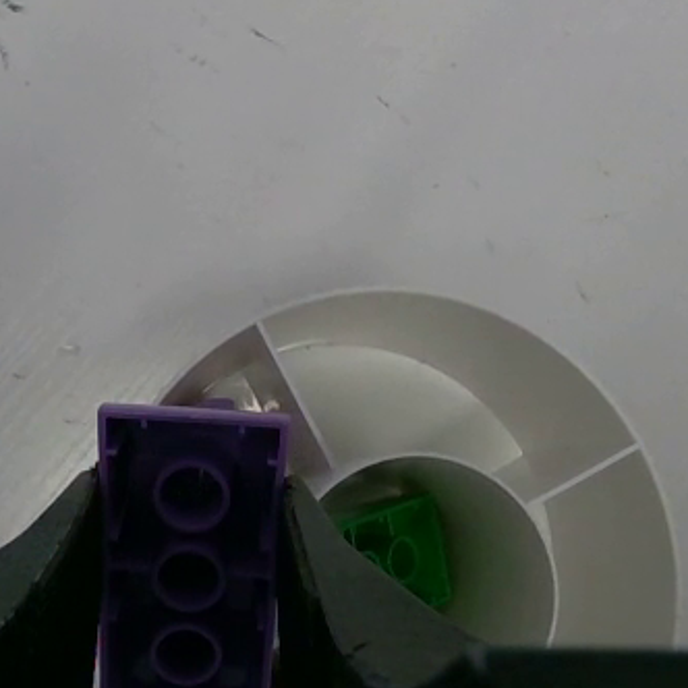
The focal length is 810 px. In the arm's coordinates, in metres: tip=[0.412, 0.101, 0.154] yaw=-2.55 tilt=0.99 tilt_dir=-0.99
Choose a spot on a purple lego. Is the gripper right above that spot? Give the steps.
Purple lego: at (191, 473)
Going straight down, the gripper lands at: (194, 491)
Error right in the image: about -0.001 m
Error up in the image: about 0.003 m
Image right, in the arm's axes = (cos(yaw), sin(yaw)) = (cos(-2.55), sin(-2.55)) = (-0.830, -0.558)
Image up, in the arm's axes = (-sin(yaw), cos(yaw)) = (0.558, -0.830)
Move = error right * image right + error up * image up = -0.001 * (-0.830, -0.558) + 0.003 * (0.558, -0.830) = (0.003, -0.002) m
Goal = tip + move = (0.412, 0.101) + (0.003, -0.002) = (0.415, 0.099) m
Distance to move = sqrt(0.003^2 + (-0.002)^2) = 0.004 m
Lined up (within 0.02 m)? 0.004 < 0.02, so yes
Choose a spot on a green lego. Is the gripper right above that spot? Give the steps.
Green lego: at (398, 533)
Going straight down, the gripper lands at: (194, 491)
Error right in the image: about 0.056 m
Error up in the image: about -0.011 m
Image right, in the arm's axes = (cos(yaw), sin(yaw)) = (cos(-2.55), sin(-2.55)) = (-0.830, -0.558)
Image up, in the arm's axes = (-sin(yaw), cos(yaw)) = (0.558, -0.830)
Move = error right * image right + error up * image up = 0.056 * (-0.830, -0.558) + (-0.011) * (0.558, -0.830) = (-0.053, -0.022) m
Goal = tip + move = (0.412, 0.101) + (-0.053, -0.022) = (0.359, 0.079) m
Distance to move = sqrt((-0.053)^2 + (-0.022)^2) = 0.057 m
Lined up (within 0.02 m)? 0.057 >= 0.02, so no
